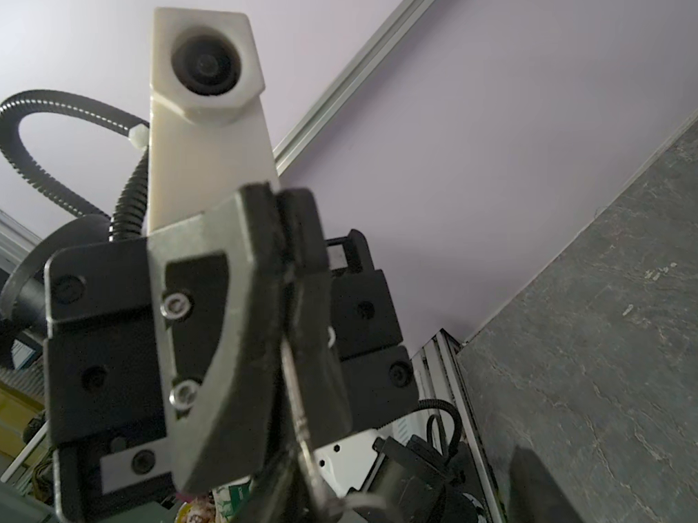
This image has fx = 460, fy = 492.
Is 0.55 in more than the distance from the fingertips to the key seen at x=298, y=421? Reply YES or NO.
NO
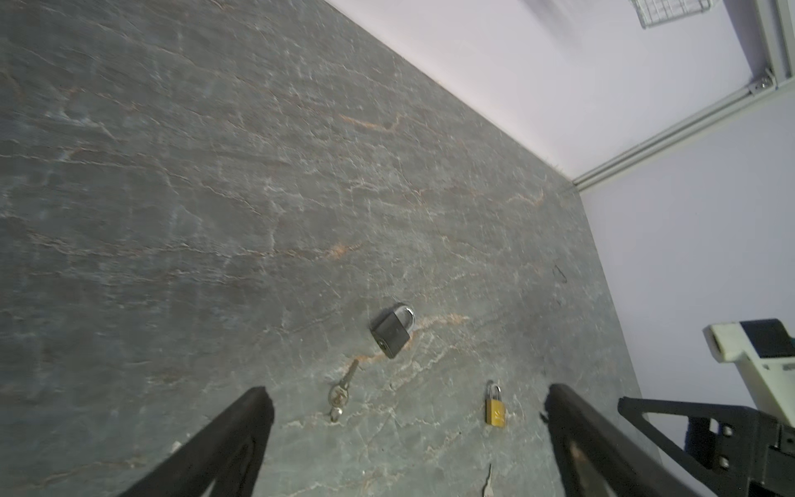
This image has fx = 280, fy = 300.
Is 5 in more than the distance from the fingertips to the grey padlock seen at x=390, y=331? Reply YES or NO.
NO
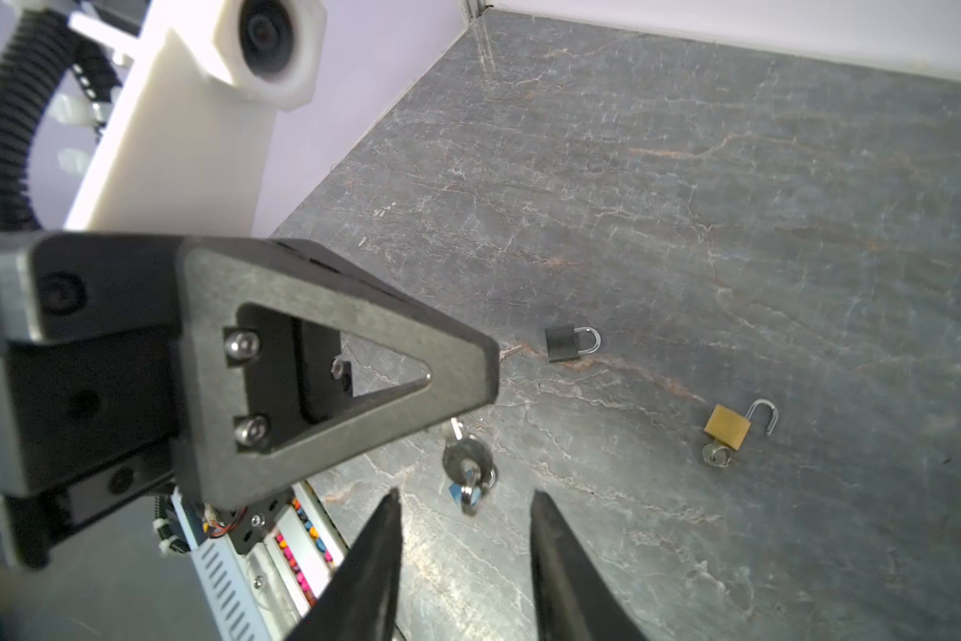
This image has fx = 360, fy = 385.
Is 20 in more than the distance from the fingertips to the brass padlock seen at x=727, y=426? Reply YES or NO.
YES
